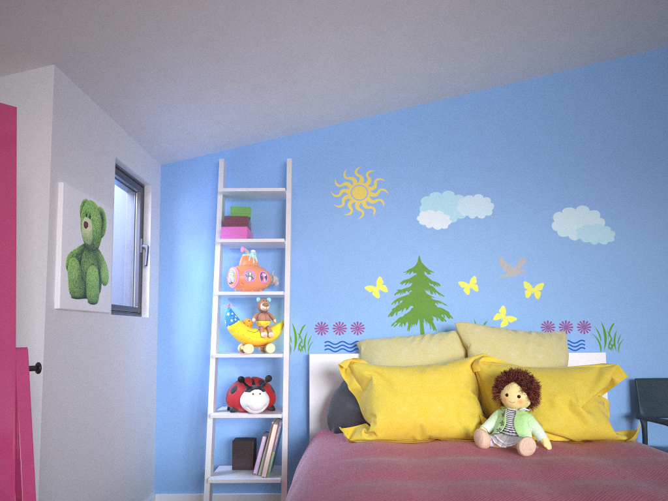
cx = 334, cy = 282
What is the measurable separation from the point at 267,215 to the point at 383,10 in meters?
1.32

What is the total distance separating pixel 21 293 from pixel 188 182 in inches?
55.6

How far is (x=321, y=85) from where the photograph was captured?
8.72ft

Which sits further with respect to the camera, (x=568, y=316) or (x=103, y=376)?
(x=568, y=316)

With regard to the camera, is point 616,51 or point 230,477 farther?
point 616,51

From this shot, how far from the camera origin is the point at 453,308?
3.12 metres

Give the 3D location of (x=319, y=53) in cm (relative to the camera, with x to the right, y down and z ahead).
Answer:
(-6, -93, 236)

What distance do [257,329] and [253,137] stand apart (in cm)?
104

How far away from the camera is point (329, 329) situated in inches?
122

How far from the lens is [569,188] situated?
3.17 meters

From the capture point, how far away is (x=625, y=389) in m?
3.08

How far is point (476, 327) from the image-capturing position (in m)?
2.85

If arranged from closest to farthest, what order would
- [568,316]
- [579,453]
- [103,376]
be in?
[579,453] → [103,376] → [568,316]

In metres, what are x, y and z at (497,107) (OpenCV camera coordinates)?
(0.91, -0.97, 3.21)

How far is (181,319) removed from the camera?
3116mm

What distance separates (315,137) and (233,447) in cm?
170

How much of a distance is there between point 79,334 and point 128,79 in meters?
0.98

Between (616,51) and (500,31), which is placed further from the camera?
(616,51)

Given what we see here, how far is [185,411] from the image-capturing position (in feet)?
10.1

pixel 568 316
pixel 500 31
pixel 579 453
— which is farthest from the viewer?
pixel 568 316

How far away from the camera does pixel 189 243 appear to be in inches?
124

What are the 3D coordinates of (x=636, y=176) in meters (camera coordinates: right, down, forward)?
(1.66, -0.58, 3.17)

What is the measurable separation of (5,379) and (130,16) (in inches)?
46.4
